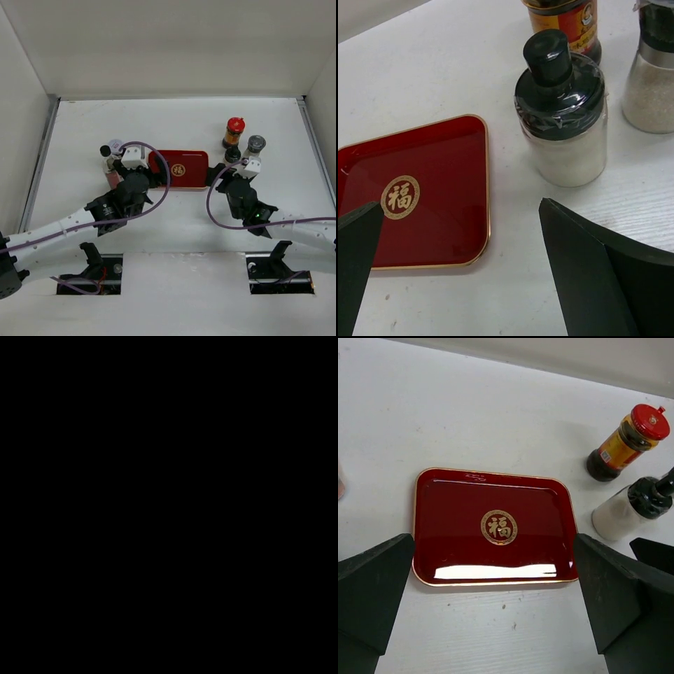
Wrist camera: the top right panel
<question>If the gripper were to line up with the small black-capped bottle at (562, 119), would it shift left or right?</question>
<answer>right</answer>
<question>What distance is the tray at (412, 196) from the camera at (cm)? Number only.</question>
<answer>32.2</answer>
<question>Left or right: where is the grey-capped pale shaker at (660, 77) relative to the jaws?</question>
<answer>right</answer>
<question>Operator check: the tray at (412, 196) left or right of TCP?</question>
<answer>left</answer>
